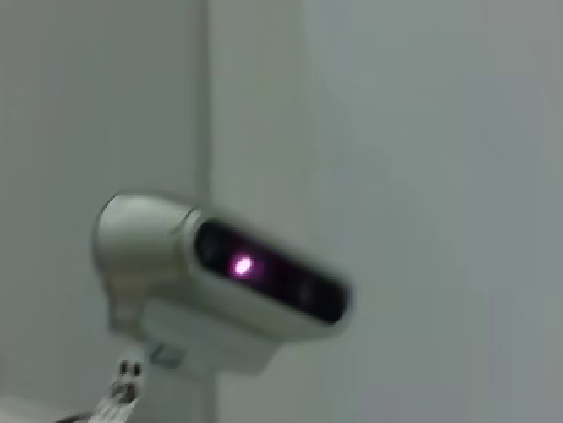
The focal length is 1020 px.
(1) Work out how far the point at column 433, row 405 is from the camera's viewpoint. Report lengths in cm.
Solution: It's roughly 77.1 cm from the lens.
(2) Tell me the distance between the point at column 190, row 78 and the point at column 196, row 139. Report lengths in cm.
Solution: Just about 7.9 cm.
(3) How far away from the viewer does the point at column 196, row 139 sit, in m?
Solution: 1.328 m or so.
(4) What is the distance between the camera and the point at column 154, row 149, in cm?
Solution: The depth is 131.1 cm.
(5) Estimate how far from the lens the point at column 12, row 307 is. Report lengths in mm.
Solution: Roughly 1253 mm.
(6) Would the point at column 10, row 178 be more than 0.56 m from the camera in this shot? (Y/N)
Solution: Y
